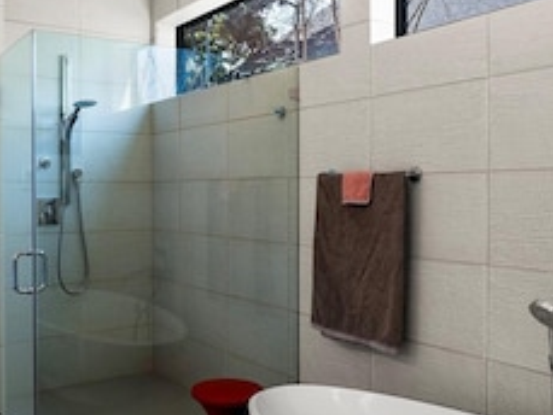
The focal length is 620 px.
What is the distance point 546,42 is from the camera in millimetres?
1908

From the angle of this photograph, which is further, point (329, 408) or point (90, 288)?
point (90, 288)

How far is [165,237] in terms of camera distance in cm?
260

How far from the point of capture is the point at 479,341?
2.06 meters

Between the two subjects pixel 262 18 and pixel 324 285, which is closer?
pixel 324 285

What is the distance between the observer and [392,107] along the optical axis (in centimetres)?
230

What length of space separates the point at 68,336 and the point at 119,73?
3.54 ft

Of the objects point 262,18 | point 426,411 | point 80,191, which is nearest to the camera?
point 426,411

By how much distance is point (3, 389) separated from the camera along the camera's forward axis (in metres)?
2.61

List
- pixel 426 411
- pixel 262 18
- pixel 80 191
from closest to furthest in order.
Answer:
pixel 426 411, pixel 80 191, pixel 262 18

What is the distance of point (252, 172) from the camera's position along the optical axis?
2.70 metres

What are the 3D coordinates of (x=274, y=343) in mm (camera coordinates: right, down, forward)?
(-34, 585, 2675)

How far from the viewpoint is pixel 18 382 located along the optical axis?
2.46 metres

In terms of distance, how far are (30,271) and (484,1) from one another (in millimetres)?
1967

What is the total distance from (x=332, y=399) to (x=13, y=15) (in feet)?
8.71

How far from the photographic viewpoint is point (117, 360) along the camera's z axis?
99.7 inches

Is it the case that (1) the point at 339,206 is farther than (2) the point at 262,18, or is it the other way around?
(2) the point at 262,18

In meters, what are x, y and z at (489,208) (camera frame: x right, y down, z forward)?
(0.64, 0.00, 2.04)

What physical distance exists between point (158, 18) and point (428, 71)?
2134mm

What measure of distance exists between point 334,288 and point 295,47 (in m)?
1.38

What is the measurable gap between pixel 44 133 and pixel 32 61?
280 mm

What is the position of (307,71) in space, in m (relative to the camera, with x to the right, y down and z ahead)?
(0.11, -0.57, 2.61)

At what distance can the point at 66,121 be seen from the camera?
2.31 metres
